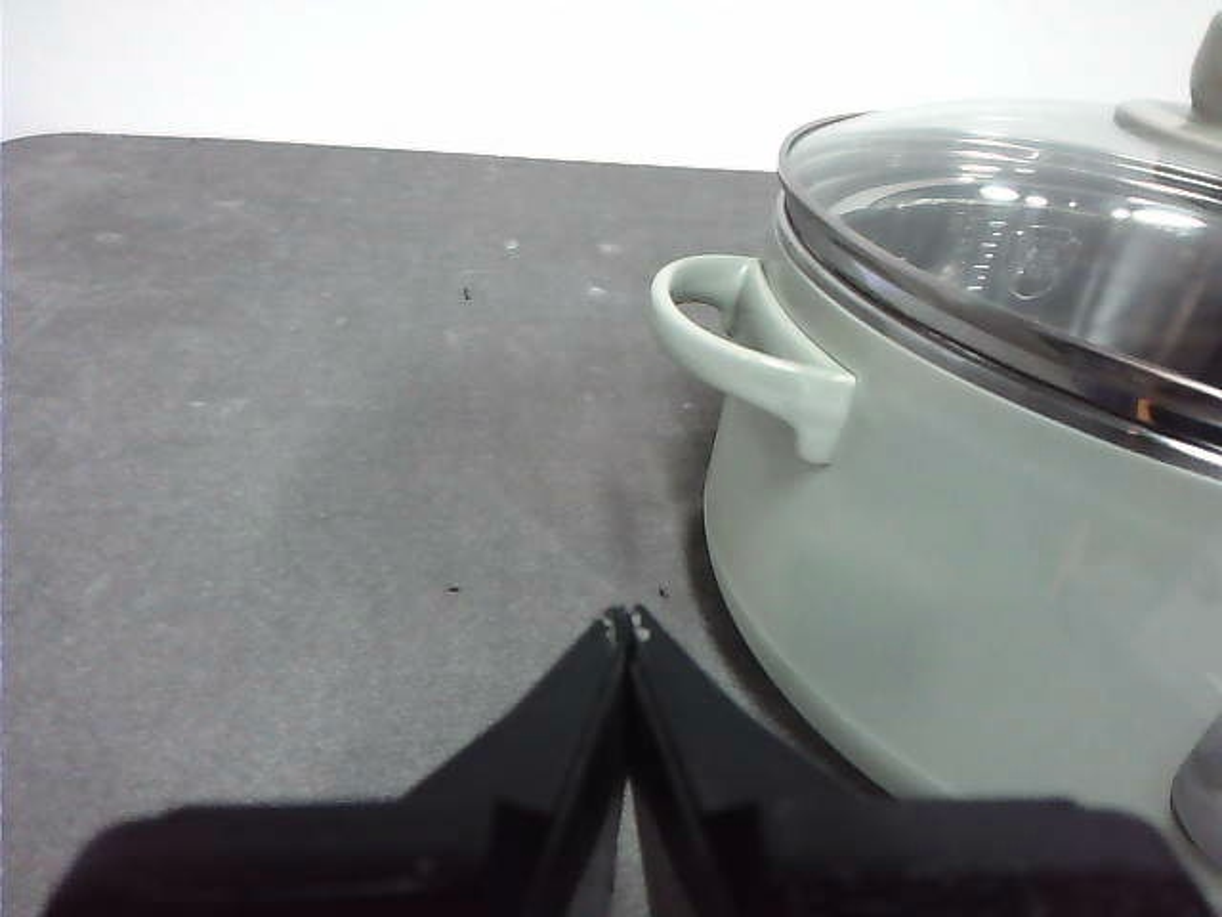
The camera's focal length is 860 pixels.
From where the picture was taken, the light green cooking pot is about 0.183 m away.
